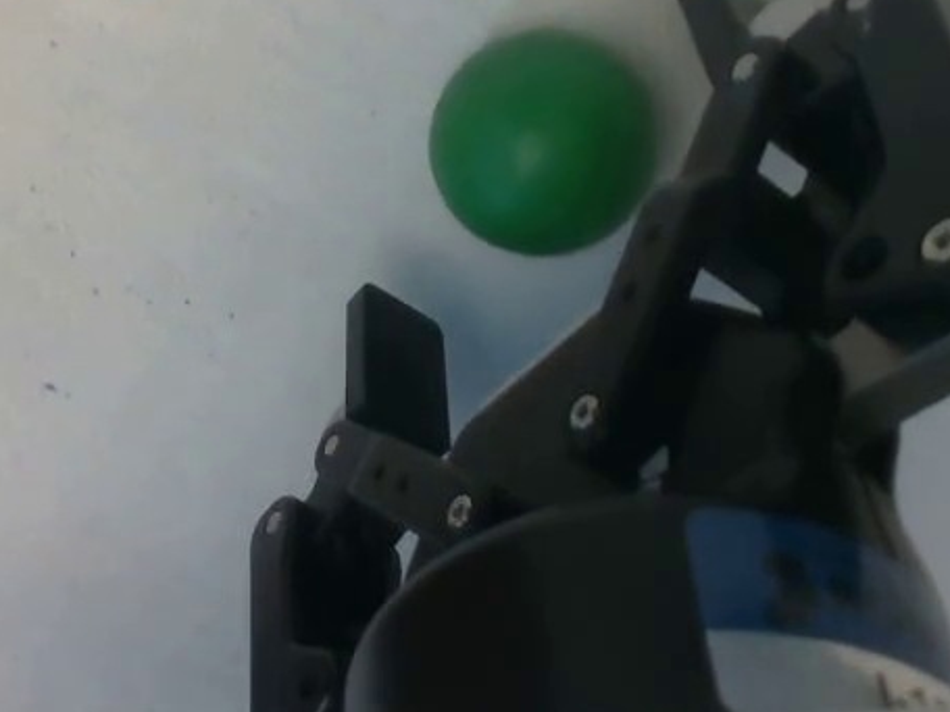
Need depth of the ball from the camera. A rough figure will do.
Answer:
~23 cm
Determine the physical width of the ball. A rough figure will do.
Answer:
~4 cm
